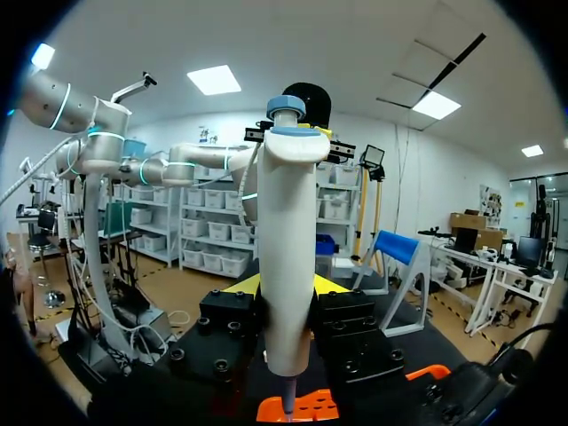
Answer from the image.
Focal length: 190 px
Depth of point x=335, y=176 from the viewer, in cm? approximately 226.6 cm
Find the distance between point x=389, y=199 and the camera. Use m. approximately 2.618 m
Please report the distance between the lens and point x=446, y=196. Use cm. approximately 252.0 cm
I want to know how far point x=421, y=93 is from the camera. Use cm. approximately 160.0 cm
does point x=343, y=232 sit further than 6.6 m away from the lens no
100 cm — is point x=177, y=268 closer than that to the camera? no
